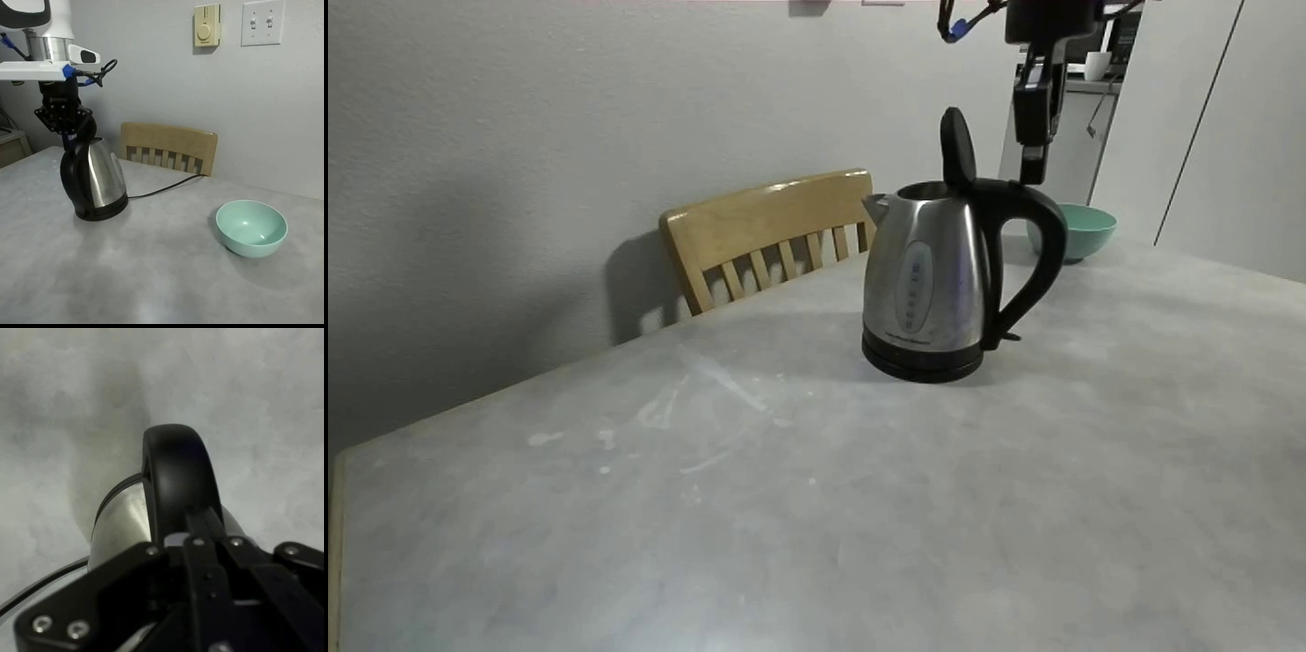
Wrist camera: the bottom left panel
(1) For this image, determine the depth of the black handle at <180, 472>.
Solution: 187 mm or so.
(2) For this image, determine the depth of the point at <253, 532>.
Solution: 427 mm or so.
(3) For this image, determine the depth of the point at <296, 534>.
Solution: 434 mm or so.
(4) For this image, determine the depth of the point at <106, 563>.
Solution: 112 mm or so.
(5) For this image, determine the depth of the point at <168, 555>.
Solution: 125 mm or so.
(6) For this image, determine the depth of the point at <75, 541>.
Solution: 403 mm or so.
